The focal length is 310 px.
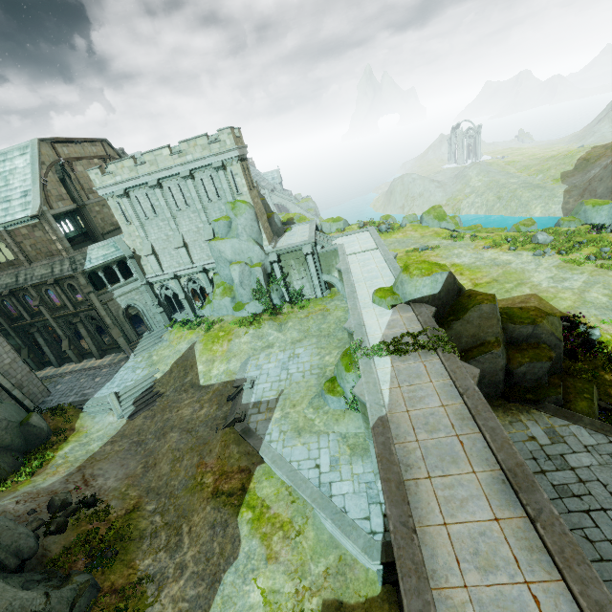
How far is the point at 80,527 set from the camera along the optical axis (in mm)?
16469

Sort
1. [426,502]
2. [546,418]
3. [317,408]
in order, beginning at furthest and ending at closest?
[317,408] > [546,418] > [426,502]

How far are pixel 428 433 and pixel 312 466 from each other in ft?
25.2

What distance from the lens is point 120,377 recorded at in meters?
28.5

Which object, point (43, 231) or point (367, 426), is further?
point (43, 231)

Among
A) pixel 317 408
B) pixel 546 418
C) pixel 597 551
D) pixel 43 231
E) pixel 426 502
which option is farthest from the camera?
pixel 43 231

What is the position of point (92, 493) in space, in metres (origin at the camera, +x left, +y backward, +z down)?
(12.69, -18.17, 11.16)

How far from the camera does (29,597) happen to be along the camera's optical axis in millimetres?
12070

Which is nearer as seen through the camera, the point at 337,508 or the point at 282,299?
the point at 337,508

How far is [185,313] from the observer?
34.3m

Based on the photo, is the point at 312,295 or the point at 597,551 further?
the point at 312,295

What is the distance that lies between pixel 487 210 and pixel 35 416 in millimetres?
75136

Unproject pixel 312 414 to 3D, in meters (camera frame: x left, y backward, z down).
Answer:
(-0.38, -18.77, 6.66)

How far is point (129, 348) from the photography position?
104 ft

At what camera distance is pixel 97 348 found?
31.7 metres

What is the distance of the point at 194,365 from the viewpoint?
88.7 feet

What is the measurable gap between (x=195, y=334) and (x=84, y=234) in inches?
942

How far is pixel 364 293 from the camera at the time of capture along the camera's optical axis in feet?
67.9

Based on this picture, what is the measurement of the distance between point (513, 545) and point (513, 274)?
2478 cm

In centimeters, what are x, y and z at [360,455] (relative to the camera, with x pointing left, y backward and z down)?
(-283, -1575, 770)

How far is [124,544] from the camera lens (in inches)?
625

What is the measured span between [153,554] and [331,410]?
37.8ft

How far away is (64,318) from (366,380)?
3196 centimetres
